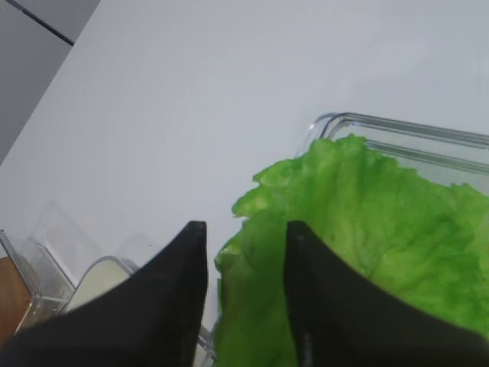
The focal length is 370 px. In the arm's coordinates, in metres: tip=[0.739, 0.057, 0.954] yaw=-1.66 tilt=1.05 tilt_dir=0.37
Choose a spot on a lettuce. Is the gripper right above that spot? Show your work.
Lettuce: pixel (367, 251)
Where the gripper would land: (261, 255)
Error right in the image ≈ 0.021 m
Error up in the image ≈ 0.009 m
Image right, in the arm's axes = (cos(yaw), sin(yaw)) = (cos(-1.66), sin(-1.66)) = (-0.089, -0.996)
Image up, in the arm's axes = (-sin(yaw), cos(yaw)) = (0.996, -0.089)
Move = error right · image right + error up · image up = 0.021 · (-0.089, -0.996) + 0.009 · (0.996, -0.089) = (0.007, -0.022) m
Goal = tip + move = (0.739, 0.057) + (0.007, -0.022) = (0.746, 0.035) m
Length of the move = √(0.007² + (-0.022)²) = 0.023 m
Lined up (within 0.02 m)? 0.023 ≥ 0.02, so no
